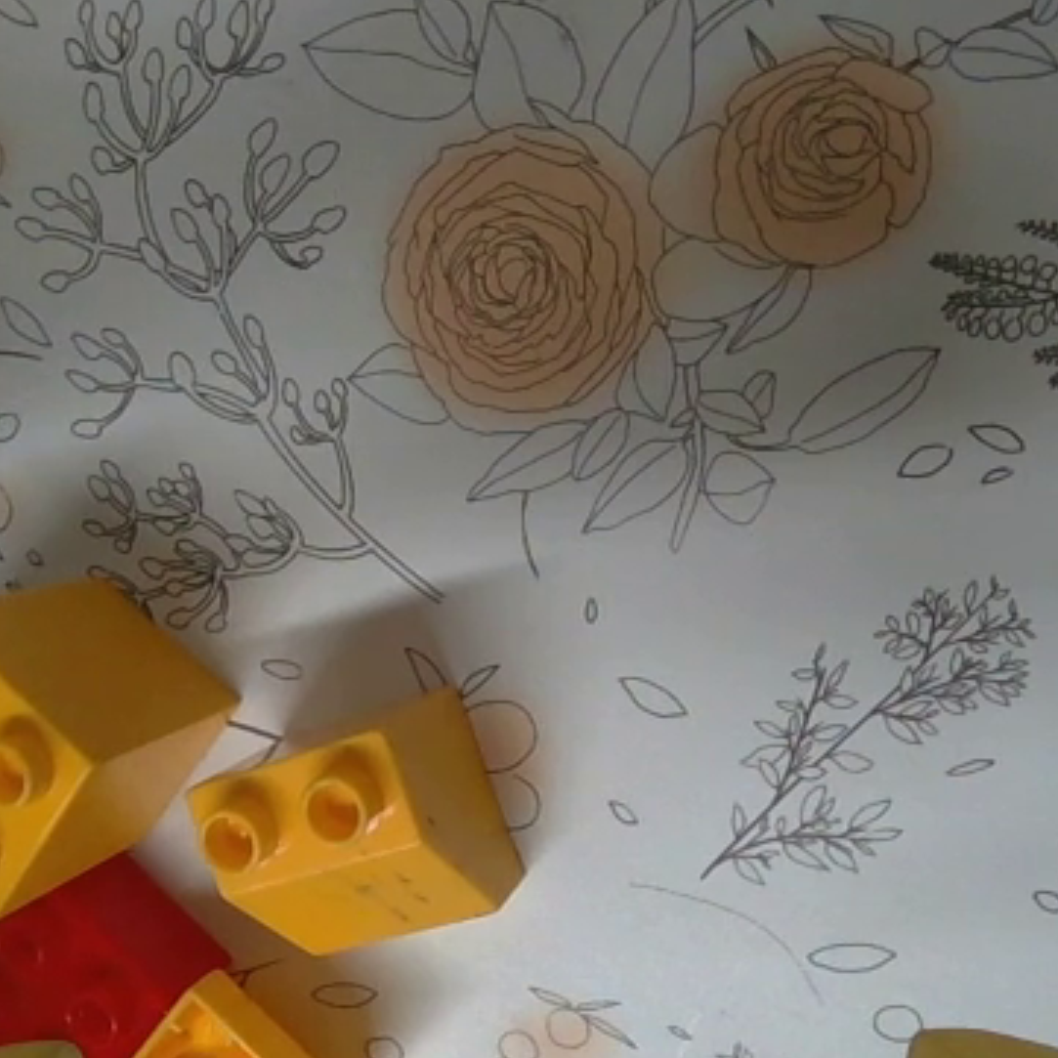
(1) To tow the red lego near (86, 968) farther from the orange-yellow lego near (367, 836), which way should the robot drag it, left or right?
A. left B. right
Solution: A
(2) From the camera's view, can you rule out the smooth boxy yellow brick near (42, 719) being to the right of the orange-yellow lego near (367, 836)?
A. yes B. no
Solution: A
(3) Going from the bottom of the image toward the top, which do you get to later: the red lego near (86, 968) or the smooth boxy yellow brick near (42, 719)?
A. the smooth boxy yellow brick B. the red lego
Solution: A
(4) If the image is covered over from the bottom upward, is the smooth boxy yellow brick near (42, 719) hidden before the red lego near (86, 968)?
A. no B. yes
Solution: A
